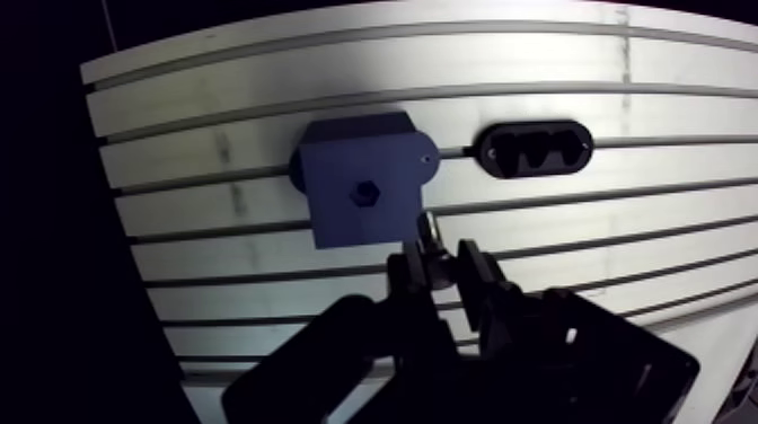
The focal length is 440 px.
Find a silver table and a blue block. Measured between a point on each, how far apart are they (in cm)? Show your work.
Silver table: pixel (632, 69), depth ≈ 30.5 cm
Blue block: pixel (337, 212), depth ≈ 28.4 cm
Gap in the image plane ≈ 27.8 cm
Depth gap = 30.5 - 28.4 = 2.1 cm
Straight-line distance = √(gap in the image plane² + depth gap²) = √(27.8² + 2.1²) = 27.9 cm
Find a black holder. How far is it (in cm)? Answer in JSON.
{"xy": [535, 148], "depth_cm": 30.8}
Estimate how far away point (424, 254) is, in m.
0.169
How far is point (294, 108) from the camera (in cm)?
33.2
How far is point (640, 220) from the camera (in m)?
0.364
